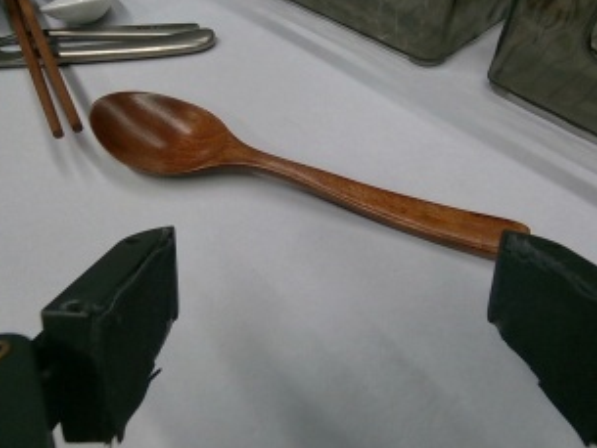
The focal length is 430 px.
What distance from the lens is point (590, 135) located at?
0.576ft

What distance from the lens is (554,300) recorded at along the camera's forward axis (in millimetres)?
78

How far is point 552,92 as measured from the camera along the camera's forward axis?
17.7 centimetres

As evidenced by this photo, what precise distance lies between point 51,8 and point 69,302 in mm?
258

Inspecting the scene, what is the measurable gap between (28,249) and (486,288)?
0.170 m

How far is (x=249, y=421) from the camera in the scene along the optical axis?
122 mm

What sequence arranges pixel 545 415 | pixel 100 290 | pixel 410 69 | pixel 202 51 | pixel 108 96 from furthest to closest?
1. pixel 202 51
2. pixel 410 69
3. pixel 108 96
4. pixel 545 415
5. pixel 100 290

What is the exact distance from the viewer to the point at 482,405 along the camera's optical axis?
119 mm

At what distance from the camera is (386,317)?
0.450ft

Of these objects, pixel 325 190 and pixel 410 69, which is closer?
pixel 325 190

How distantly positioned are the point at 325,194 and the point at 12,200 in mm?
136

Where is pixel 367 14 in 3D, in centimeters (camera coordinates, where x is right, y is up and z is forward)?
(3.6, 11.0, 22.2)

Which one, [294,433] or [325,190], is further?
[325,190]

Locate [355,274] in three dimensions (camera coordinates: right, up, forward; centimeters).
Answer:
(1.9, -1.8, 14.8)

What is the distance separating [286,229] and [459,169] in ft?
0.244

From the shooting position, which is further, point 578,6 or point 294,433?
point 578,6

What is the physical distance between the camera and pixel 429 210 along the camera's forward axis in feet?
0.509

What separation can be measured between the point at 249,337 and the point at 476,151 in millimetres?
119

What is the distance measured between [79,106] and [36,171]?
0.151 ft

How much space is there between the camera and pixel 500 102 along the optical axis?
7.64 inches

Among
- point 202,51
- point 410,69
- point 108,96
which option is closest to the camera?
point 108,96

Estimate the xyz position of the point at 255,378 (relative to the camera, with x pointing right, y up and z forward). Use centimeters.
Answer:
(-1.3, -4.7, 12.9)

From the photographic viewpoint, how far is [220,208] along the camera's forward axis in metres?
0.170
